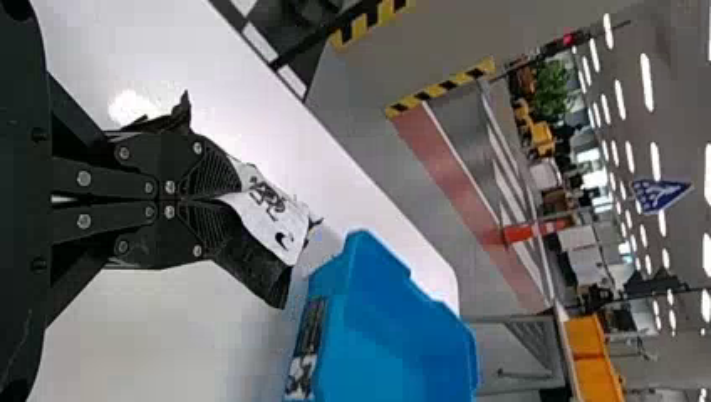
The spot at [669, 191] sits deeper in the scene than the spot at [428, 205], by 1.0 m.
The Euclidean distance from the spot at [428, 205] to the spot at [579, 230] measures 6.4 m.
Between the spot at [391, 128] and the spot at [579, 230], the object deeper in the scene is the spot at [579, 230].
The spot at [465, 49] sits 2.2 m from the camera.
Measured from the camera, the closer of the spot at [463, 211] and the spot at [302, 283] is the spot at [302, 283].
